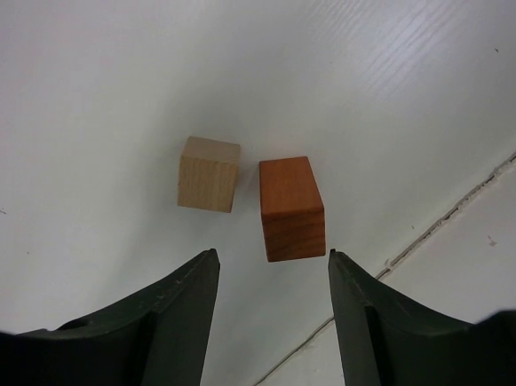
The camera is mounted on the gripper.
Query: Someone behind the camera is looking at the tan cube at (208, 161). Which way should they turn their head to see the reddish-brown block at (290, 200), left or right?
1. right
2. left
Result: 1. right
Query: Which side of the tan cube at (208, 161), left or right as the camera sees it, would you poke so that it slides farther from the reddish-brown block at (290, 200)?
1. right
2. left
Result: 1. right
